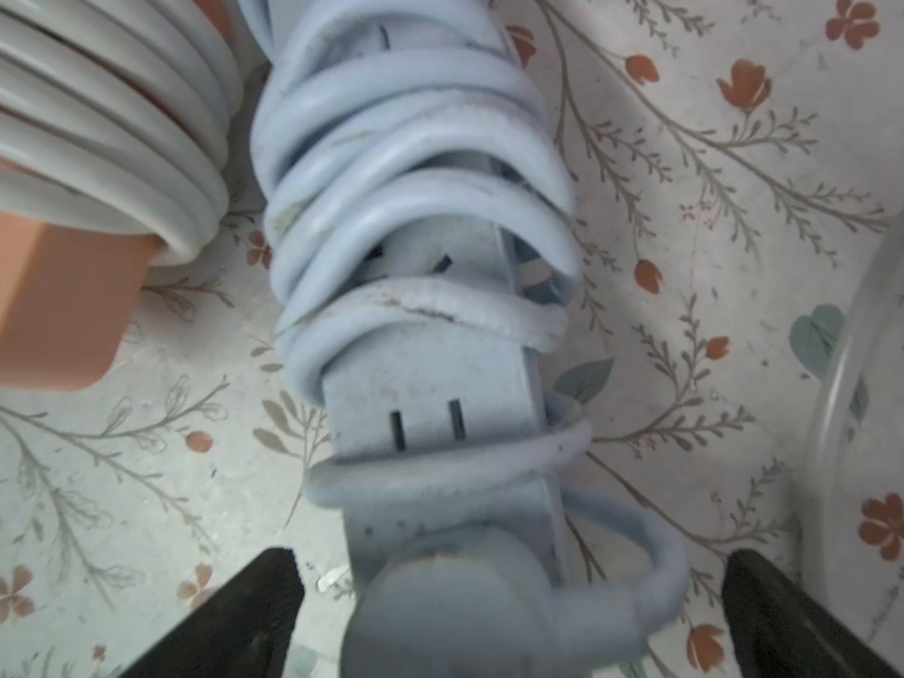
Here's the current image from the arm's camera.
- the blue power strip at <437, 375> vert. offset from the gripper axis, wrist cam (meters; positive means up): 0.043
- fingers to the blue power strip at <437, 375> forward along the gripper's pointing direction (meters): 0.007
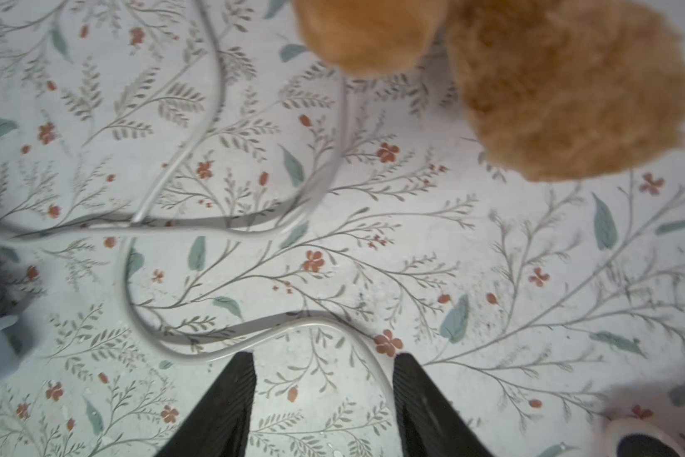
- the brown plush at <554, 88> vert. offset from the gripper axis, wrist cam (meters; count up as positive): 0.080
- fingers to the brown plush at <554, 88> forward along the gripper's pointing direction (meters): 0.048
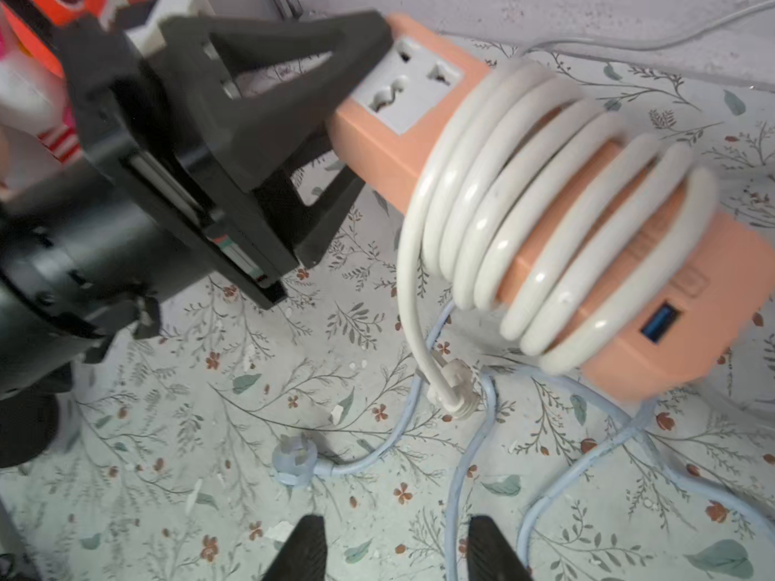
- the orange power strip at <720, 270> vert. offset from the gripper axis, wrist cam (meters; count up as positive): 0.055
- fingers to the orange power strip at <720, 270> forward along the gripper's pointing direction (meters): 0.035
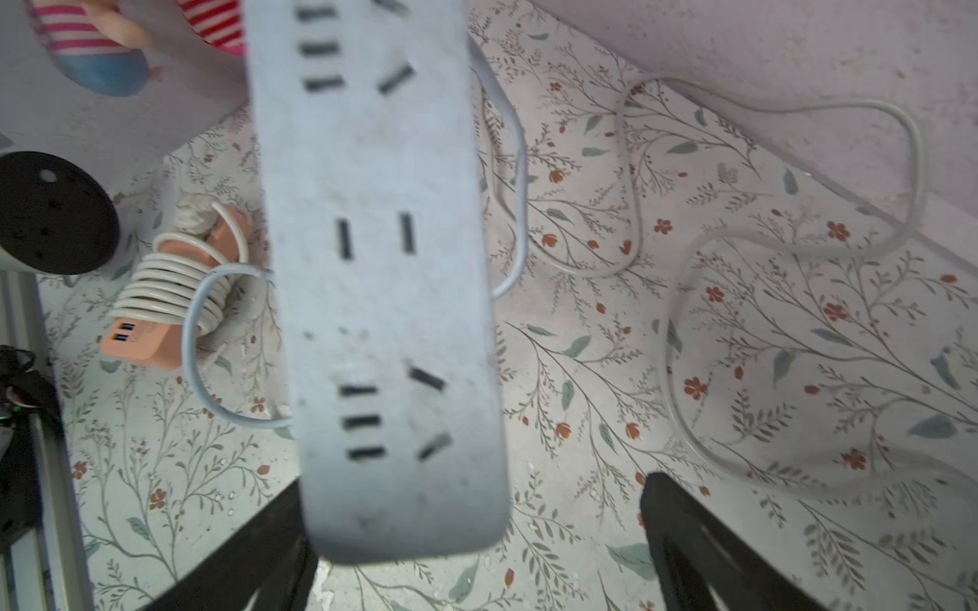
- the strip at <391, 296> vert. offset from the gripper axis, wrist cam (meters; count up as positive): 0.059
